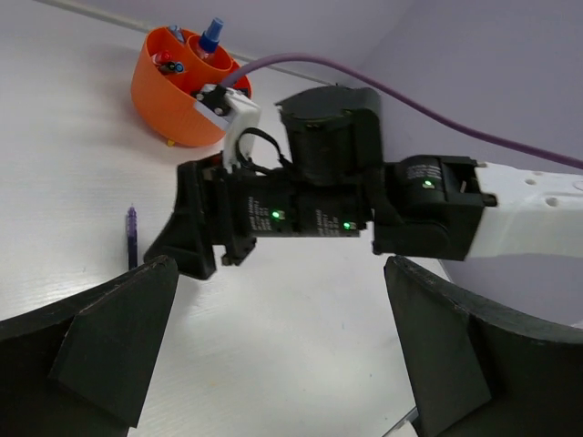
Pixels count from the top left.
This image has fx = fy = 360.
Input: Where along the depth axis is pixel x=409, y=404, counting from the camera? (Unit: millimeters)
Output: 500
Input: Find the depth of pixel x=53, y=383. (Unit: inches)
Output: 3.0
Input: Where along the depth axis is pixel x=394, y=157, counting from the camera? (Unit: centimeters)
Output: 88.6
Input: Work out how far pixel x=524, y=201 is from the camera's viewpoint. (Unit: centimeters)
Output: 24.0
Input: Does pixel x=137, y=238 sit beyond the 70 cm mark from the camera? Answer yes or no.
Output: no
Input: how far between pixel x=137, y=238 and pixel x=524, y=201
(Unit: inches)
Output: 14.2
